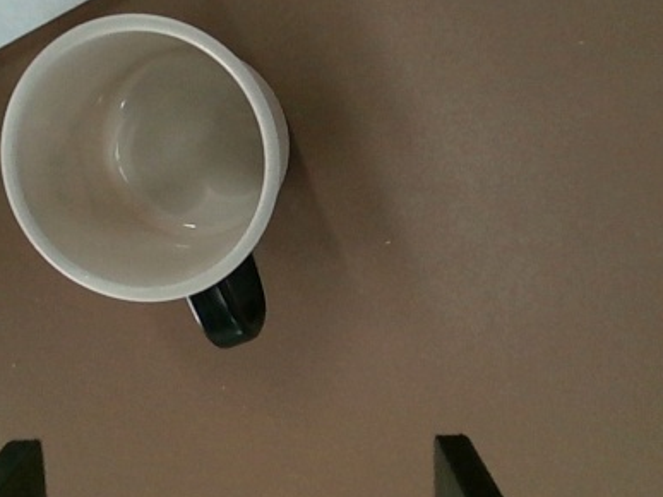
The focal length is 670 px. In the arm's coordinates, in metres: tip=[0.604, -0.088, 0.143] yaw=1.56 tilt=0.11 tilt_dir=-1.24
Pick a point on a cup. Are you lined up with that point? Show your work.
Cup: pixel (146, 141)
Going straight down, the gripper lands at: (291, 285)
Offset right in the picture ≈ -0.066 m
Offset up in the picture ≈ 0.067 m
Picture right, in the arm's axes = (cos(yaw), sin(yaw)) = (cos(1.56), sin(1.56)) = (0.011, 1.000)
Picture up, in the arm's axes = (-sin(yaw), cos(yaw)) = (-1.000, 0.011)
Move = offset right × picture right + offset up × picture up = -0.066 × (0.011, 1.000) + 0.067 × (-1.000, 0.011) = (-0.068, -0.065) m
Goal = tip + move = (0.604, -0.088) + (-0.068, -0.065) = (0.536, -0.153) m
Length of the move = √((-0.068)² + (-0.065)²) = 0.094 m
Lined up (within 0.02 m)? 0.094 ≥ 0.02, so no
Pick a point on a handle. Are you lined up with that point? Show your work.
Handle: pixel (230, 309)
Going straight down, the gripper lands at: (291, 285)
Offset right in the picture ≈ -0.016 m
Offset up in the picture ≈ 0.010 m (as if seen from straight overhead; perspective puts the point's pixel below the landing spot)
Picture right, in the arm's axes = (cos(yaw), sin(yaw)) = (cos(1.56), sin(1.56)) = (0.011, 1.000)
Picture up, in the arm's axes = (-sin(yaw), cos(yaw)) = (-1.000, 0.011)
Move = offset right × picture right + offset up × picture up = -0.016 × (0.011, 1.000) + 0.010 × (-1.000, 0.011) = (-0.010, -0.016) m
Goal = tip + move = (0.604, -0.088) + (-0.010, -0.016) = (0.594, -0.104) m
Length of the move = √((-0.010)² + (-0.016)²) = 0.019 m
Lined up (within 0.02 m)? 0.019 < 0.02, so yes
